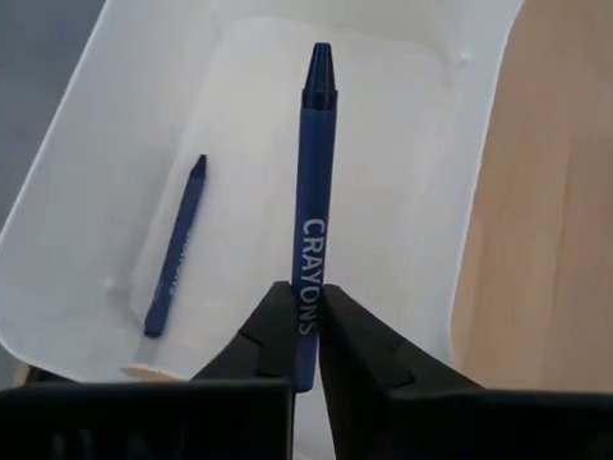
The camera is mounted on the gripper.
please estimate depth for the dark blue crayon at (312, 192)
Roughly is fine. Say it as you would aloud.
Four inches
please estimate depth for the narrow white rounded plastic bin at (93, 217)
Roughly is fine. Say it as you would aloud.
Six inches
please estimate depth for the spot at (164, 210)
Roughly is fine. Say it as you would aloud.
Eight inches
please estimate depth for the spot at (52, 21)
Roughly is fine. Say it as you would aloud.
Forty-eight inches
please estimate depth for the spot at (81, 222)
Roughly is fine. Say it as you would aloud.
Six inches
